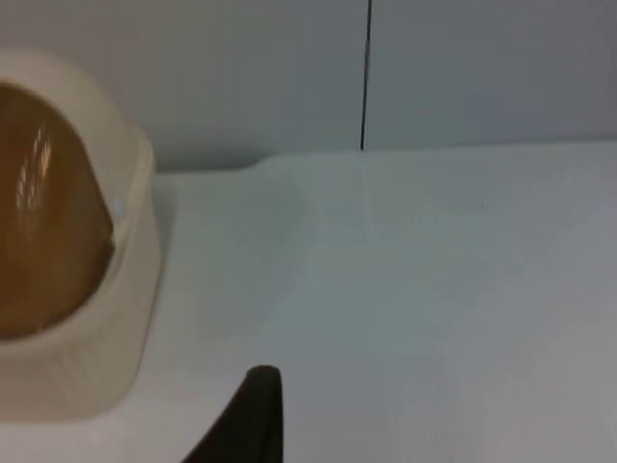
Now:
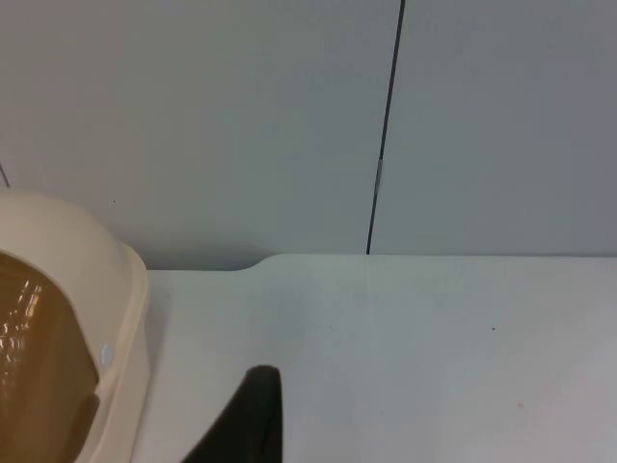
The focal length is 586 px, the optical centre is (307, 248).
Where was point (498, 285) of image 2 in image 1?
[489, 170]
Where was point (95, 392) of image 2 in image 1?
[111, 238]
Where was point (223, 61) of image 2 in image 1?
out of view
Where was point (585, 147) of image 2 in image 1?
[565, 20]
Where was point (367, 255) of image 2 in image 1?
[362, 150]
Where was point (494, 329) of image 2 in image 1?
[484, 206]
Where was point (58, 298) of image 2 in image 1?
[71, 141]
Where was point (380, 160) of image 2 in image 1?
[368, 45]
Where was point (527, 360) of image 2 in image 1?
[516, 230]
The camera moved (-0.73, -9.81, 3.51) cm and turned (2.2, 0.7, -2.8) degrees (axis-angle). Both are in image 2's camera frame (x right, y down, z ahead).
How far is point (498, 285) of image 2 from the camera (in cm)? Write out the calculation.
Same point in image 1: (489, 170)
Lens distortion: small
Without the rotation = (489, 170) rotated by (-2.2, -0.7, 2.8) degrees = (483, 202)
Parallax in y = 202 - 285 = -83 px
Pixels from centre = 202 - 248 = -46 px
Depth = (focal length * move down - pixels from centre * move ahead) / parallax = (586 * (-9.81) - (-46) * 3.51) / (-83) = (-5748.66 - (-161.46)) / (-83) = -5587.2 / (-83) = 67.3 cm
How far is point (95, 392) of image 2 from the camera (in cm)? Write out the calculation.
Same point in image 1: (111, 238)
Lens distortion: small
Without the rotation = (111, 238) rotated by (-2.2, -0.7, 2.8) degrees = (103, 251)
Parallax in y = 251 - 392 = -141 px
Pixels from centre = 251 - 248 = 3 px
Depth = (focal length * move down - pixels from centre * move ahead) / parallax = (586 * (-9.81) - 3 * 3.51) / (-141) = (-5748.66 - 10.53) / (-141) = -5759.19 / (-141) = 40.8 cm
